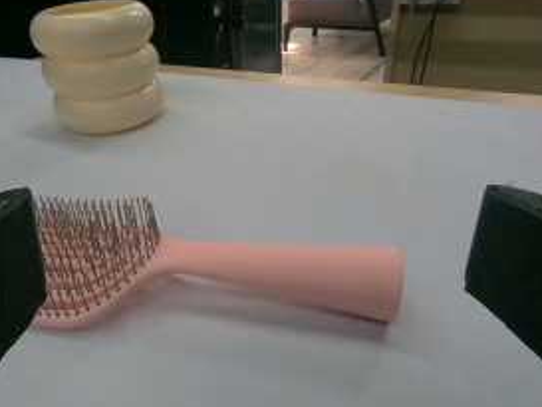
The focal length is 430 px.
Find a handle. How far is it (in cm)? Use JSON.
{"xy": [336, 276], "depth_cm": 17.2}
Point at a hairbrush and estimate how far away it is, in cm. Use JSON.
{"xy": [306, 272], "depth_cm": 17.5}
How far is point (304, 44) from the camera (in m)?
3.745
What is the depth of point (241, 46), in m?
1.706
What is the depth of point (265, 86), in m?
0.464
